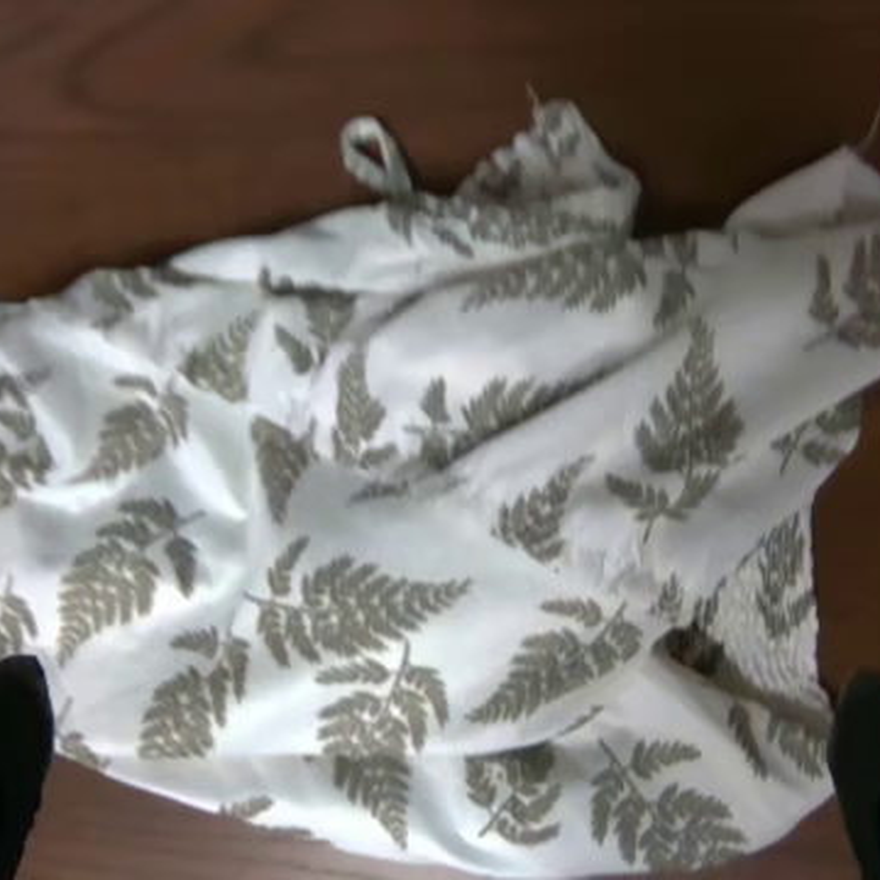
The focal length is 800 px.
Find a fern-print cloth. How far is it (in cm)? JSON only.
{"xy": [363, 480], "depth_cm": 36.0}
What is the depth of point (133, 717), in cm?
36.4
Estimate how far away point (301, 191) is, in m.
0.41
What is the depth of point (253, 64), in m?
0.42
